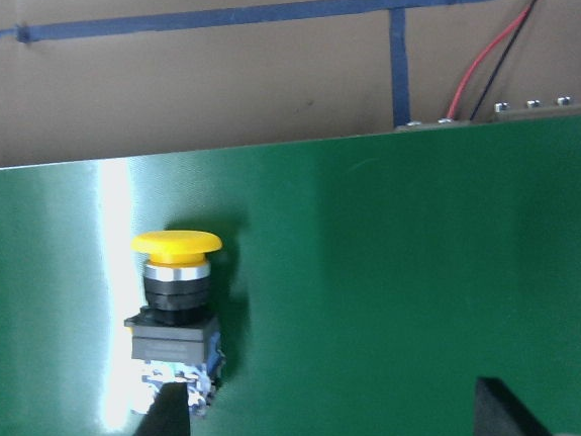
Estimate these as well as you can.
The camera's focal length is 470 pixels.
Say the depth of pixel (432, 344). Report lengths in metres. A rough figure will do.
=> Roughly 0.22m from the viewpoint.
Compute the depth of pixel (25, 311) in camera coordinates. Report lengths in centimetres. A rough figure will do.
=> Estimated at 24cm.
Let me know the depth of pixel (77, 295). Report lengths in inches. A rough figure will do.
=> The camera is 9in from pixel (77, 295).
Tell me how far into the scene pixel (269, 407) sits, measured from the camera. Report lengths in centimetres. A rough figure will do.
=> 23cm, roughly.
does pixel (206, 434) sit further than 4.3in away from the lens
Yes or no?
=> yes
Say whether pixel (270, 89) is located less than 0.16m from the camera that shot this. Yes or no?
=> no
